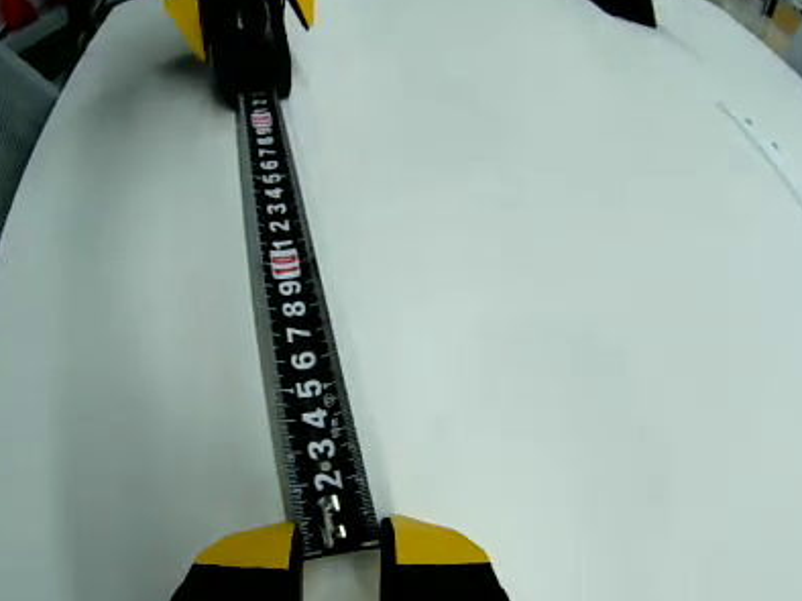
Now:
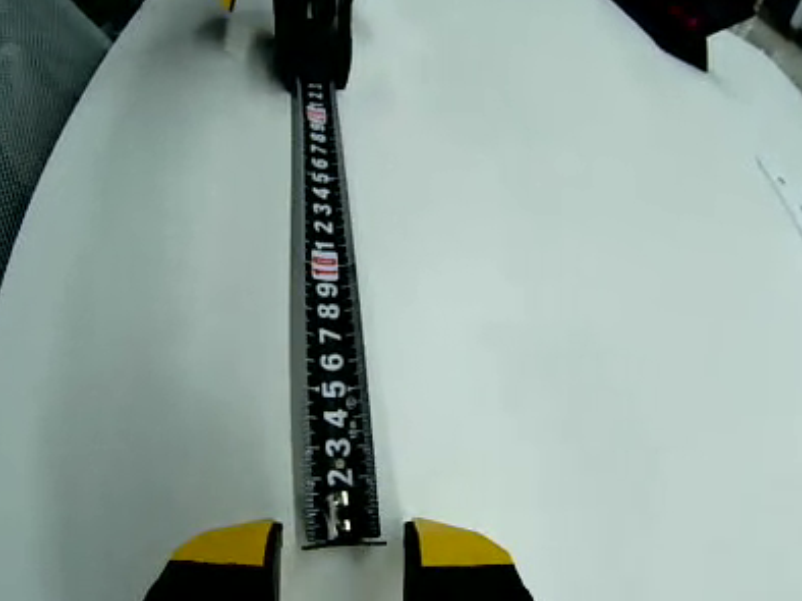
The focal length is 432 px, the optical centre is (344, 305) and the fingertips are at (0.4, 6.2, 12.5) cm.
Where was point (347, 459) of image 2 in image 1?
[332, 460]
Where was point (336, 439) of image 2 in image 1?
[319, 440]
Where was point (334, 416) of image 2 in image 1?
[314, 417]
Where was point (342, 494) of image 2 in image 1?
[332, 499]
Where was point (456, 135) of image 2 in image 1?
[410, 127]
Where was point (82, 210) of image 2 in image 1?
[45, 257]
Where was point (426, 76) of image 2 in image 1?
[373, 75]
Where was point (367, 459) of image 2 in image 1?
[354, 457]
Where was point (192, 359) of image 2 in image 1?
[166, 381]
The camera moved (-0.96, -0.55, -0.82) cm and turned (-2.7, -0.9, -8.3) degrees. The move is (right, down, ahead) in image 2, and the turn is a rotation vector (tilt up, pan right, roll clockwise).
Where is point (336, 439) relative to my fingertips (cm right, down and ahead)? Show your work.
In image 1: (319, 440)
Lens distortion: too large to triangulate
Depth ≈ 13.6 cm
Right of the camera ≈ -0.2 cm
Down from the camera ≈ 4.4 cm
Offset = (right, down, depth) - fingertips = (-0.2, 4.4, 13.6) - (0.4, 6.2, 12.5) = (-0.6, -1.8, 1.1) cm
Between the fingers? no
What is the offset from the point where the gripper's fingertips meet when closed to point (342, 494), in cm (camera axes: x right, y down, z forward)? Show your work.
In image 1: (332, 499)
Lens distortion: too large to triangulate
Depth ≈ 12.6 cm
Right of the camera ≈ -0.1 cm
Down from the camera ≈ 5.9 cm
Offset = (right, down, depth) - fingertips = (-0.1, 5.9, 12.6) - (0.4, 6.2, 12.5) = (-0.5, -0.3, 0.1) cm
Between the fingers? yes
